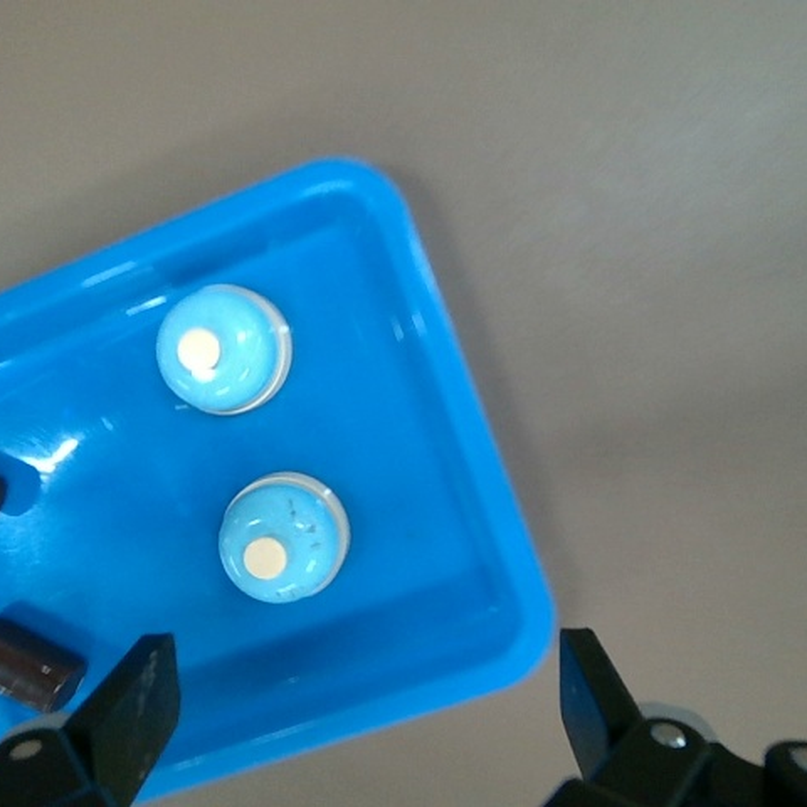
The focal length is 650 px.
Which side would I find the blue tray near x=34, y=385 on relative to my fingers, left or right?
left

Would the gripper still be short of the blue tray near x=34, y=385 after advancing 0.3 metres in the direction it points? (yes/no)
No

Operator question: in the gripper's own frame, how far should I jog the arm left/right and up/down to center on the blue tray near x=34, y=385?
Left 0.189 metres; up 0.049 metres

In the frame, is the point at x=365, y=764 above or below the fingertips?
Below

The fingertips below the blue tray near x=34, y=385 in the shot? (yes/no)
Yes

